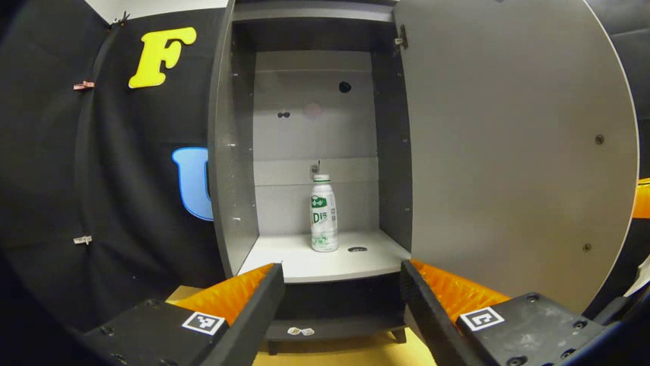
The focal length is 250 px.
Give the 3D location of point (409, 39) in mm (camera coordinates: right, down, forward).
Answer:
(149, -281, 339)

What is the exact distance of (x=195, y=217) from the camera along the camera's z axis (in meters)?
0.763

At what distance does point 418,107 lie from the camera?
358mm

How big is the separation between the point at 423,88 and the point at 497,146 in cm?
18.0

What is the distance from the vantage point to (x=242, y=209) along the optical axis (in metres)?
0.499

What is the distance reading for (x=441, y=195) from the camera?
32.7cm

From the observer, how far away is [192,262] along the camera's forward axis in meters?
0.772

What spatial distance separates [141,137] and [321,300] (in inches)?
33.29

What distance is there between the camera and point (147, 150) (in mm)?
702

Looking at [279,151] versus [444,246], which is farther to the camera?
[279,151]

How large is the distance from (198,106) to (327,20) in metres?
0.572

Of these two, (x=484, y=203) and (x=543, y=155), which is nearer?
(x=543, y=155)

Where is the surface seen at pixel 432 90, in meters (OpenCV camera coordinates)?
(0.160, -0.151, 0.312)

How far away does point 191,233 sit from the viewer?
0.764m

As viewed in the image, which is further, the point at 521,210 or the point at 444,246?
the point at 444,246

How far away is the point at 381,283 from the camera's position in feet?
2.136

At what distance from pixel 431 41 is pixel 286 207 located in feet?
1.826

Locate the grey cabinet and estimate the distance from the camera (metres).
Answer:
(233, 132), 0.450 metres

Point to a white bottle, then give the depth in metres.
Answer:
(325, 213), 0.525 metres
